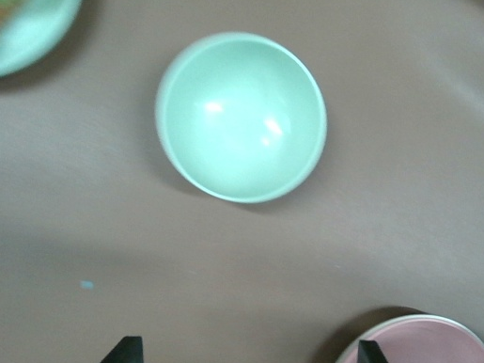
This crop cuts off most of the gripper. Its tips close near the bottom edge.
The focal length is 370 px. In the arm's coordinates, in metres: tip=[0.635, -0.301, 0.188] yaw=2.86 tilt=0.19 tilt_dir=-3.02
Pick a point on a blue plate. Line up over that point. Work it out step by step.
Blue plate: pixel (38, 24)
Spot straight below the gripper: (228, 284)
Offset right in the picture ~ -0.158 m
Offset up in the picture ~ 0.231 m
Picture right, in the arm's axes = (cos(yaw), sin(yaw)) = (cos(2.86), sin(2.86)) = (-0.961, 0.278)
Picture up, in the arm's axes = (-sin(yaw), cos(yaw)) = (-0.278, -0.961)
Move = offset right * picture right + offset up * picture up = -0.158 * (-0.961, 0.278) + 0.231 * (-0.278, -0.961) = (0.088, -0.266) m
Goal = tip + move = (0.635, -0.301) + (0.088, -0.266) = (0.723, -0.567) m
Distance to move = sqrt(0.088**2 + (-0.266)**2) = 0.280 m
Lined up before moving (within 0.02 m)? 0.280 >= 0.02, so no
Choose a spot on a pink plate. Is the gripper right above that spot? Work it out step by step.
Pink plate: pixel (432, 353)
Spot straight below the gripper: (228, 284)
Offset right in the picture ~ 0.209 m
Offset up in the picture ~ -0.080 m
Picture right, in the arm's axes = (cos(yaw), sin(yaw)) = (cos(2.86), sin(2.86)) = (-0.961, 0.278)
Picture up, in the arm's axes = (-sin(yaw), cos(yaw)) = (-0.278, -0.961)
Move = offset right * picture right + offset up * picture up = 0.209 * (-0.961, 0.278) + (-0.080) * (-0.278, -0.961) = (-0.179, 0.135) m
Goal = tip + move = (0.635, -0.301) + (-0.179, 0.135) = (0.456, -0.166) m
Distance to move = sqrt((-0.179)**2 + 0.135**2) = 0.224 m
Lined up (within 0.02 m)? 0.224 >= 0.02, so no
